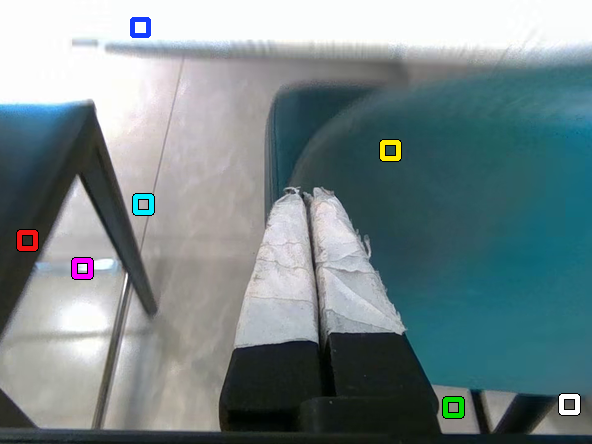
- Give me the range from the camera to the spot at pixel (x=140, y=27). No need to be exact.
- 175 centimeters.
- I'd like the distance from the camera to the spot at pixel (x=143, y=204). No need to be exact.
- 121 centimeters.
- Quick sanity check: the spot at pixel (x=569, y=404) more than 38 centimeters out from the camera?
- Yes.
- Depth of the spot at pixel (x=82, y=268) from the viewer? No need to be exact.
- 102 centimeters.
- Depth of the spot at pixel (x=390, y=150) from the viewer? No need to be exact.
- 17 centimeters.
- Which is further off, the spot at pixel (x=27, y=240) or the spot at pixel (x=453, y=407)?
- The spot at pixel (x=453, y=407).
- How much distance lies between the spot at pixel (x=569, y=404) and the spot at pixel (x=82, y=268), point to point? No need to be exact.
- 118 centimeters.
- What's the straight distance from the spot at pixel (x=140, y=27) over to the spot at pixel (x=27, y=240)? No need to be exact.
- 169 centimeters.
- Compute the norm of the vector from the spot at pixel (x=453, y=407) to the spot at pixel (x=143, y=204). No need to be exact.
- 99 centimeters.
